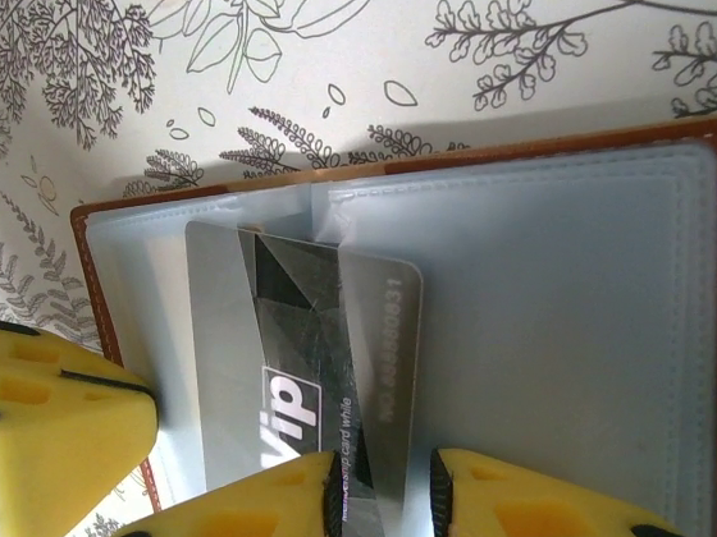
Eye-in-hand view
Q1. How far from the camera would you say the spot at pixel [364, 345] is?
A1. Roughly 8.9 cm

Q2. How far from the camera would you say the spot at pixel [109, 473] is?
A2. Roughly 11.6 cm

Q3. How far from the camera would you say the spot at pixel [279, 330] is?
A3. Roughly 9.8 cm

